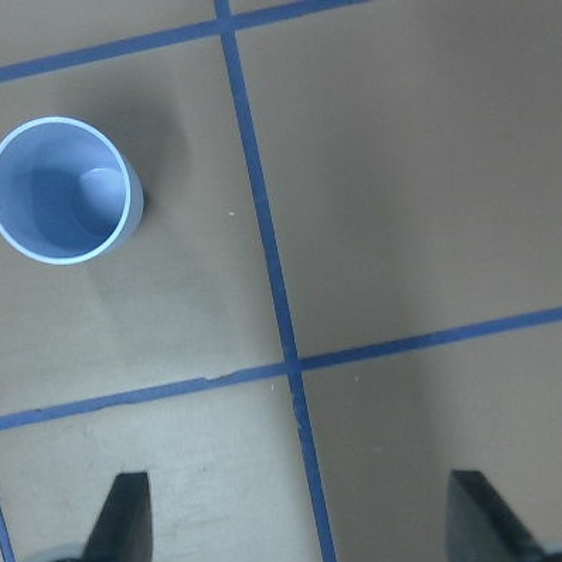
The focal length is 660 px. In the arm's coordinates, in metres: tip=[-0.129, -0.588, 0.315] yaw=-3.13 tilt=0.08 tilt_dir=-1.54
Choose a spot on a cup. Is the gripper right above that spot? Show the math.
Cup: at (62, 190)
Where the gripper would land: (280, 335)
Error right in the picture ≈ -0.145 m
Error up in the picture ≈ 0.102 m
Picture right, in the arm's axes = (cos(yaw), sin(yaw)) = (cos(-3.13), sin(-3.13)) = (-1.000, -0.012)
Picture up, in the arm's axes = (-sin(yaw), cos(yaw)) = (0.012, -1.000)
Move = error right · picture right + error up · picture up = -0.145 · (-1.000, -0.012) + 0.102 · (0.012, -1.000) = (0.146, -0.100) m
Goal = tip + move = (-0.129, -0.588) + (0.146, -0.100) = (0.017, -0.688) m
Distance to move = √(0.146² + (-0.100)²) = 0.177 m
Lined up (within 0.02 m)? 0.177 ≥ 0.02, so no
